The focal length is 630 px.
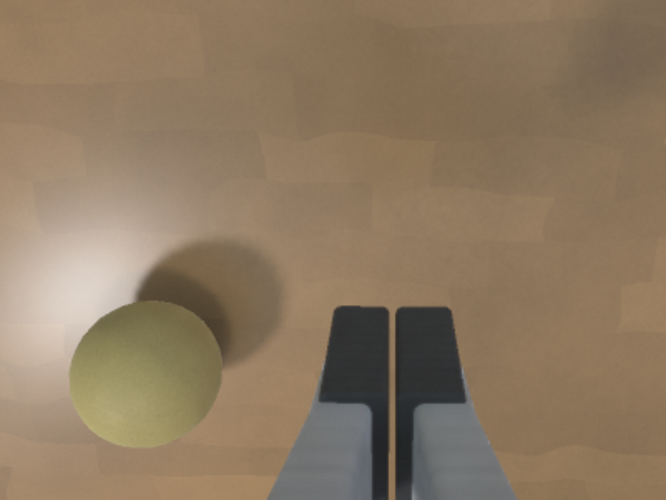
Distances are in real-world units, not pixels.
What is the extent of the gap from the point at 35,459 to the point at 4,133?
11.9 centimetres

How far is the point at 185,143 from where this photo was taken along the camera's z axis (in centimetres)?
19.0

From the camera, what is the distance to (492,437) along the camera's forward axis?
0.721ft

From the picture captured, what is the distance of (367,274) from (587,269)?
69mm

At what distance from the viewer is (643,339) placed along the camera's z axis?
0.658 ft

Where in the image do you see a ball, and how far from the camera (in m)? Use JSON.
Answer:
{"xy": [145, 374], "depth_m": 0.175}

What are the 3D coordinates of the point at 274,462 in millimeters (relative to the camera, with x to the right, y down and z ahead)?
(-20, 76, 231)

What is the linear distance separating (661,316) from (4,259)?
0.211 metres

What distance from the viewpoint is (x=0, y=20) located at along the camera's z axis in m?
0.182

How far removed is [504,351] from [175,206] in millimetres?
115

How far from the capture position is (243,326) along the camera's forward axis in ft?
0.694

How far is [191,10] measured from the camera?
176 millimetres

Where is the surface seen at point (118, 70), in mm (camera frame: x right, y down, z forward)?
(-60, -51, 184)

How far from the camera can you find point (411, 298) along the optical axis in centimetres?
20.2

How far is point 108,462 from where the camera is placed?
0.237 meters
